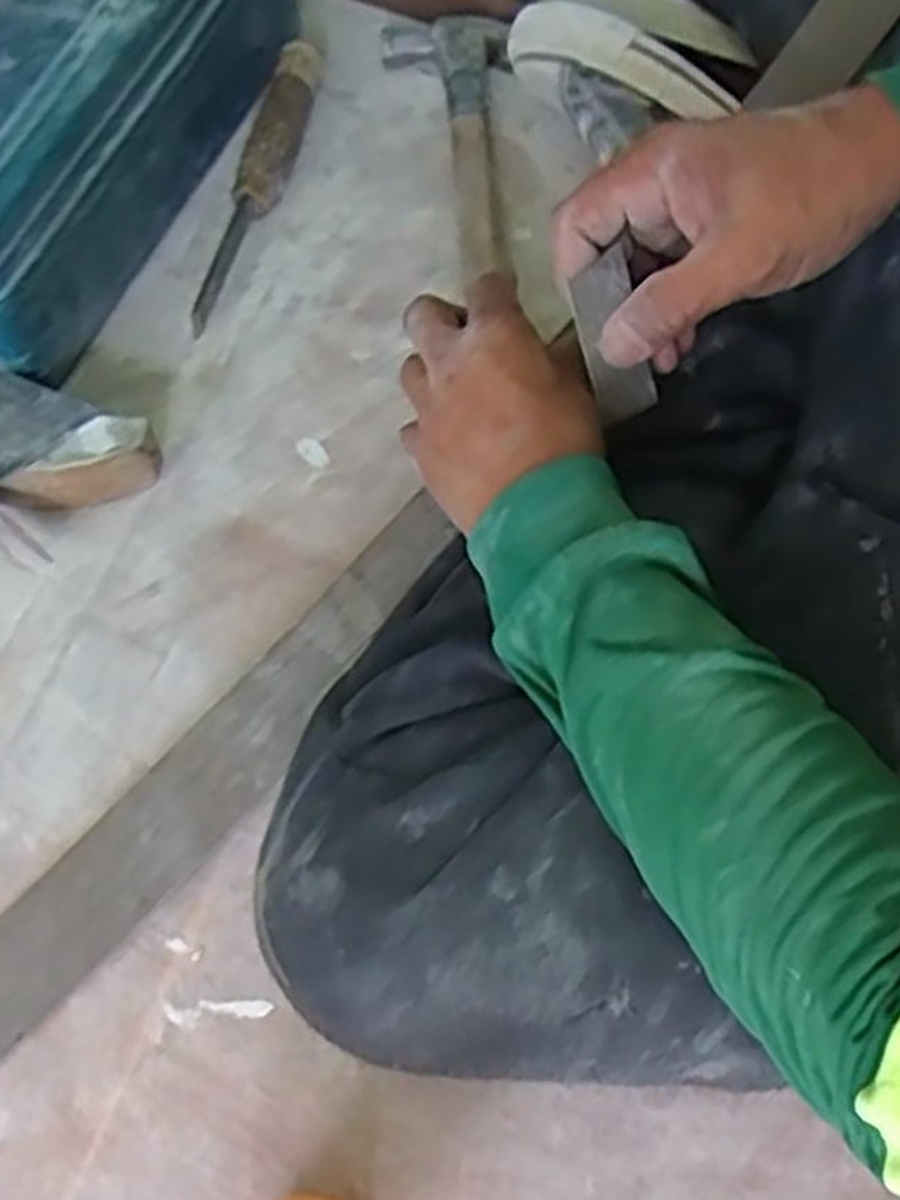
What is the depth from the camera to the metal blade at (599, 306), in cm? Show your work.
Opposite edges: (599, 253), (624, 421)
True size across the line of sight: about 7.4 cm
Apparent size = sqrt((624 - 599)^2 + (421 - 253)^2) = 170 px
Focal length: about 1070 px
Distance from the camera = focal length * true size / apparent size = 1070 * 7.4 / 170 = 46.6 cm
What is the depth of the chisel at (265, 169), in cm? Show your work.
Opposite edges: (306, 39), (199, 337)
True size across the line of sight: about 18.9 cm
Apparent size = sqrt((306 - 199)^2 + (337 - 39)^2) = 317 px
Distance from the camera = focal length * true size / apparent size = 1070 * 18.9 / 317 = 63.8 cm
